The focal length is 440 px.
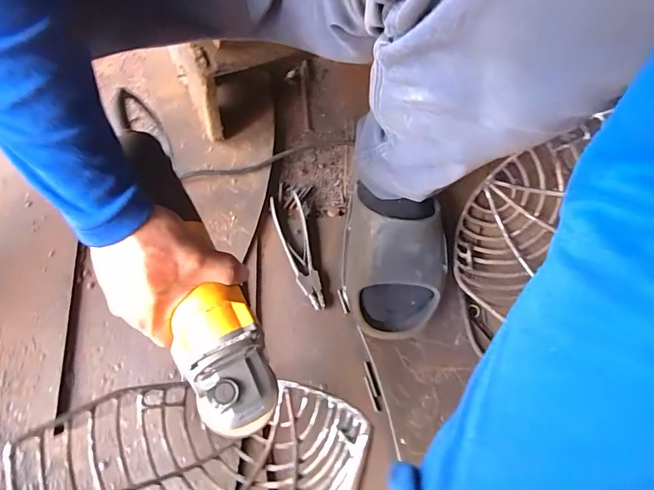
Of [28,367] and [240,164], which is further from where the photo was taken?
[240,164]

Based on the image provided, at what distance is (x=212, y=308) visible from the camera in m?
0.33

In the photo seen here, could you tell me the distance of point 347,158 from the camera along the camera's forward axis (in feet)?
2.13

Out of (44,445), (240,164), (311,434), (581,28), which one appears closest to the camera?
(581,28)

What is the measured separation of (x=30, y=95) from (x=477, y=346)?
48.6 centimetres

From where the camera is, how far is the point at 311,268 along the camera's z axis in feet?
1.82

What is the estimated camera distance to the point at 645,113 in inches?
6.58

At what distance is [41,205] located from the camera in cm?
53.6

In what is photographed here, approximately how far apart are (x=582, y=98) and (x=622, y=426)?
0.13 meters

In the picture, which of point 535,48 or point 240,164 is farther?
point 240,164

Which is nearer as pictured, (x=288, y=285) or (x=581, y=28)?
(x=581, y=28)

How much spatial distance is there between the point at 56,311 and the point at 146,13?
0.33 m

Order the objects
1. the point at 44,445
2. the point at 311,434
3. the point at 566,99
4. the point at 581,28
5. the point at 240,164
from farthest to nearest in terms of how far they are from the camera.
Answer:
1. the point at 240,164
2. the point at 311,434
3. the point at 44,445
4. the point at 566,99
5. the point at 581,28

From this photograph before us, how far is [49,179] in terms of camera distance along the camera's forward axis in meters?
0.27

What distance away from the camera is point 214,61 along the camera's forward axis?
1.651ft

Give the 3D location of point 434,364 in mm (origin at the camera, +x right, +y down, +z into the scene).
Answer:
(121, 136, 512)

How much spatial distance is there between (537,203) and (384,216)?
23.4cm

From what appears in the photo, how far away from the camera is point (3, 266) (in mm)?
496

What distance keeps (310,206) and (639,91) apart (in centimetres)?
46.6

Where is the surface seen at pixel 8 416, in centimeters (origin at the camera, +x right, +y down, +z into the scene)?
(-32.2, 17.3, 42.7)

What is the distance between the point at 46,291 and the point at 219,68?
1.076 ft

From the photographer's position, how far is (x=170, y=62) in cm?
65.8

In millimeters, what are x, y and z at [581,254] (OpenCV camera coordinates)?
(111, 4, 202)
